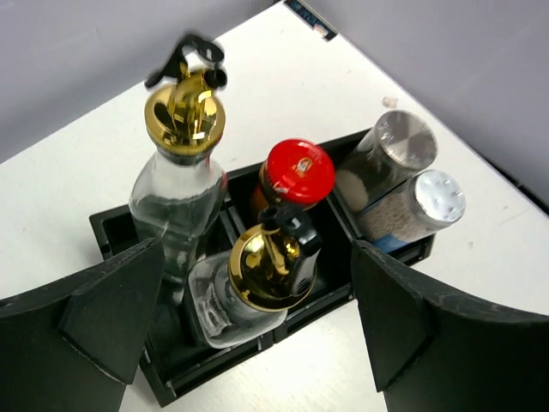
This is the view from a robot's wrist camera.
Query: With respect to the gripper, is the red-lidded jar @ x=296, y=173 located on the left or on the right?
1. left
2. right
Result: 2
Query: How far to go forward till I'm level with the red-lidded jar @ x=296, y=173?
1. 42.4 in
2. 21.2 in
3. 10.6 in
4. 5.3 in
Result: 4
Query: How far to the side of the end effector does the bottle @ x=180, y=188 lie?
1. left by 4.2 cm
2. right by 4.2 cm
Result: 1
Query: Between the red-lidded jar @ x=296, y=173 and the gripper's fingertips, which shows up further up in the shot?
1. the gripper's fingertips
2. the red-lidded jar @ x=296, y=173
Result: 2
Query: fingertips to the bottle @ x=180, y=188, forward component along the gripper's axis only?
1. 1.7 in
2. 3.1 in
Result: 1
